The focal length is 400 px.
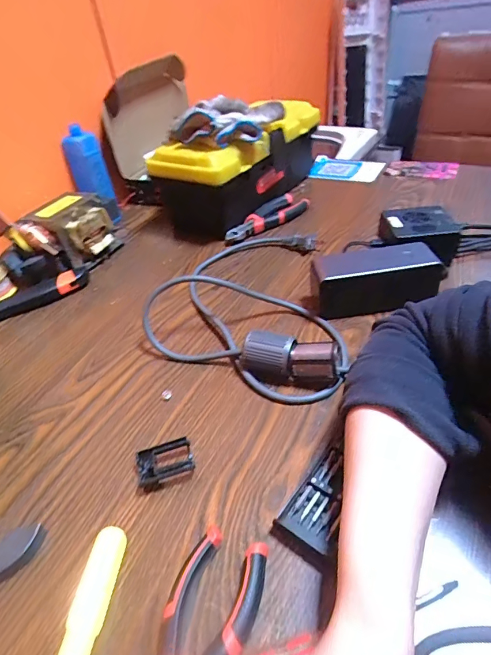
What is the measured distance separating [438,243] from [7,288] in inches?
21.13

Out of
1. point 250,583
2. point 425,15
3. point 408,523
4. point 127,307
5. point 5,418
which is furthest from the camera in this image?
point 425,15

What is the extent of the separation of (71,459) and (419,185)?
61.2cm

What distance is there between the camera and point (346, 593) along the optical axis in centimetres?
20.0

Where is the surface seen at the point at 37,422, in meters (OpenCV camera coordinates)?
(-0.192, 0.088, 0.373)

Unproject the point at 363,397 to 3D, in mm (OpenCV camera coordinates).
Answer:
(76, 45, 259)

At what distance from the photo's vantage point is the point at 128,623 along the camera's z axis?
0.246 meters

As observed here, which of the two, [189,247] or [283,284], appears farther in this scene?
[189,247]

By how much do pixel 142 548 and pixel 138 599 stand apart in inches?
1.24

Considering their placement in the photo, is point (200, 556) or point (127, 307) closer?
point (200, 556)

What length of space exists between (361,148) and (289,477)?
3.326 ft

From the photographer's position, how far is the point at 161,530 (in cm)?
28.9

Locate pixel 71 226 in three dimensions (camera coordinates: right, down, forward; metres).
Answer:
(-0.233, -0.134, 0.539)

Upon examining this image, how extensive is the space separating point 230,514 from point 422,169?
0.635 meters

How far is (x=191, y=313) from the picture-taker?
475 mm

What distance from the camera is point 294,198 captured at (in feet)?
2.146

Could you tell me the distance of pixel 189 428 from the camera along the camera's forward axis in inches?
13.90

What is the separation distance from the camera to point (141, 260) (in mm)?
578

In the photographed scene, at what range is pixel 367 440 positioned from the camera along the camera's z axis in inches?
9.94

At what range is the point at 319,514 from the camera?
0.899 feet

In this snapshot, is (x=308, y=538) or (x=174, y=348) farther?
(x=174, y=348)

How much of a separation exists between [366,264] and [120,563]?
334 millimetres

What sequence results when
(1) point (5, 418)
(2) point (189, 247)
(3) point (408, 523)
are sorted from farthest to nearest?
(2) point (189, 247), (1) point (5, 418), (3) point (408, 523)
